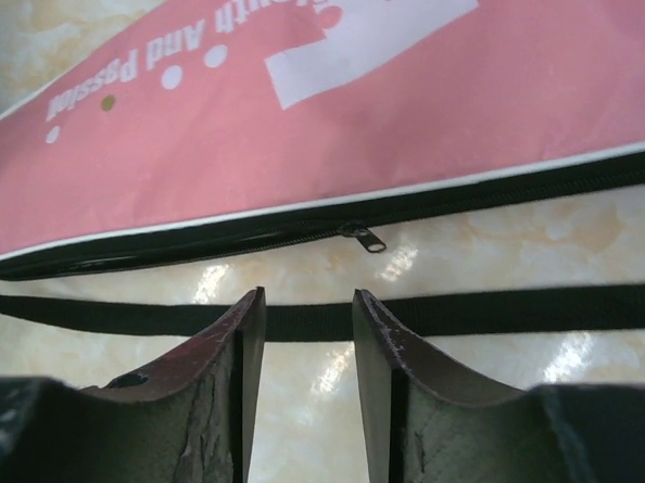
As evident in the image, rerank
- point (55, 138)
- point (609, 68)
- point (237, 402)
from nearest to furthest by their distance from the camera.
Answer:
1. point (237, 402)
2. point (609, 68)
3. point (55, 138)

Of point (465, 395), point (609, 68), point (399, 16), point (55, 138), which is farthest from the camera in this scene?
point (55, 138)

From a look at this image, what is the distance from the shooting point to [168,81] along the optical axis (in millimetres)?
195

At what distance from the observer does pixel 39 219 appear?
21.6 centimetres

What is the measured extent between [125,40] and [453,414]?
0.781ft

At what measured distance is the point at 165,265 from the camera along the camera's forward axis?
236 mm

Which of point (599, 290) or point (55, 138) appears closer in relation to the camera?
point (599, 290)

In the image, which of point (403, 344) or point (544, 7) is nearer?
point (403, 344)

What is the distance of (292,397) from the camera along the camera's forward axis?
0.704ft

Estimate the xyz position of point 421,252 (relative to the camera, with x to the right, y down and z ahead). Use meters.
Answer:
(0.046, 0.005, 0.198)

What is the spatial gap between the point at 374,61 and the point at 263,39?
0.05 meters

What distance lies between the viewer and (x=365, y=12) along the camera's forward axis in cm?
17.3

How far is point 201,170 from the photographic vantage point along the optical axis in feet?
0.61

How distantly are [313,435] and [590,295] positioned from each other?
0.14 meters

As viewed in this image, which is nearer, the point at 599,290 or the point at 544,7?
the point at 544,7

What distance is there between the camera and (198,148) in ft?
0.61

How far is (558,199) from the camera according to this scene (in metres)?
0.18

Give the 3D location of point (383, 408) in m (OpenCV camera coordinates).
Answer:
(0.013, 0.035, 0.088)

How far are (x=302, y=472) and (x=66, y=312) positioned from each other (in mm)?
174

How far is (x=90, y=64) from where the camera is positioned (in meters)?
0.23

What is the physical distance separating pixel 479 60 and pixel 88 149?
7.17 inches

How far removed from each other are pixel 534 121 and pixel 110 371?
25.6 centimetres

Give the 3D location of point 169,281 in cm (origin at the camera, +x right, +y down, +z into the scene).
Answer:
(-8.7, 2.3, 24.0)
